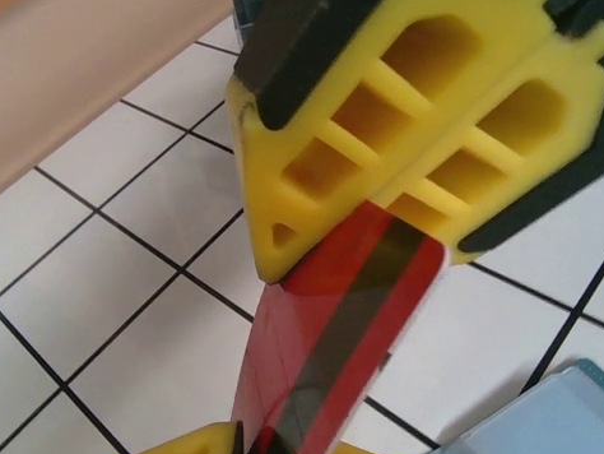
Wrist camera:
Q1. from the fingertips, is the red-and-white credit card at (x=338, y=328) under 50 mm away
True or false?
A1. True

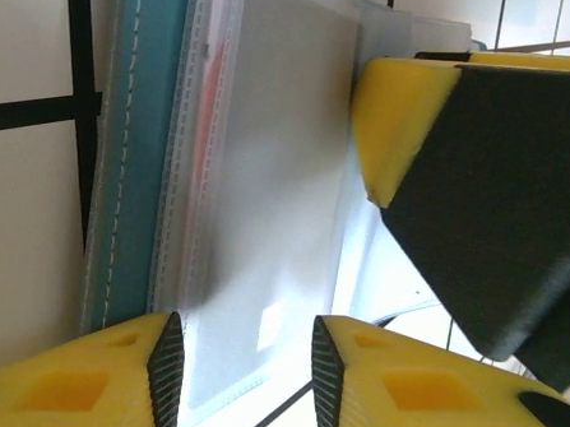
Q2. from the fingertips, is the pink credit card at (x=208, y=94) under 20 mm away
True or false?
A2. False

